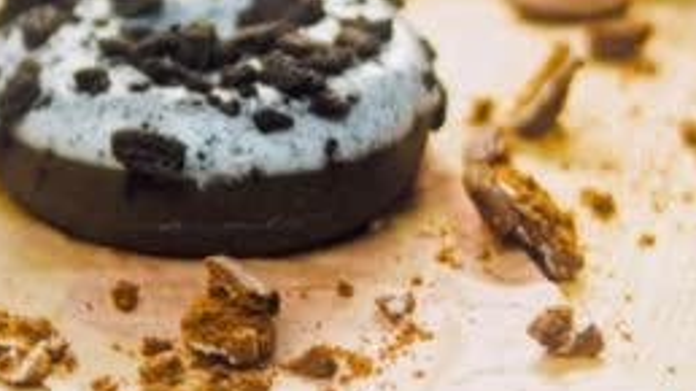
[INFO] closer one (the surface at (362, 141), the surface at (600, 9)): The surface at (362, 141)
[INFO] depth of the chocolate donut located at (203, 101): 488 mm
[INFO] the chocolate chunk located at (522, 208) depth from viewpoint: 487 mm
